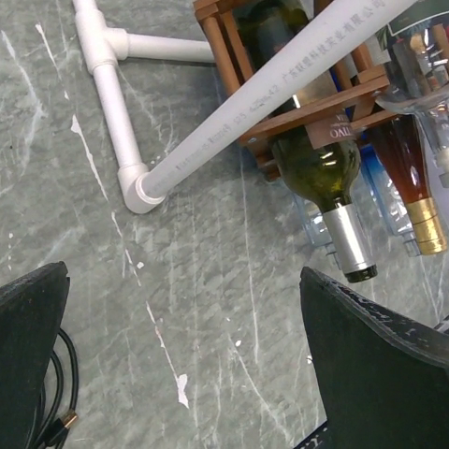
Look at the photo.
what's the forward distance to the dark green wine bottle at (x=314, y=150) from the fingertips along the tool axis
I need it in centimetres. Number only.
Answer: 19.1
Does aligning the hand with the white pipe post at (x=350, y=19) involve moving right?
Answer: Yes.
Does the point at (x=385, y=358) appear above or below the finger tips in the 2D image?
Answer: Below.
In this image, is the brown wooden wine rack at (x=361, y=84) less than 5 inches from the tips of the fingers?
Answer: No.
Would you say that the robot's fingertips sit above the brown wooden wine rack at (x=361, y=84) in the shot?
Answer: No.
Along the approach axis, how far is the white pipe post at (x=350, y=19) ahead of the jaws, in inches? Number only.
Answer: 4.5
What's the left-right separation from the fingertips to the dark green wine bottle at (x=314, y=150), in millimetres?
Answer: right 104
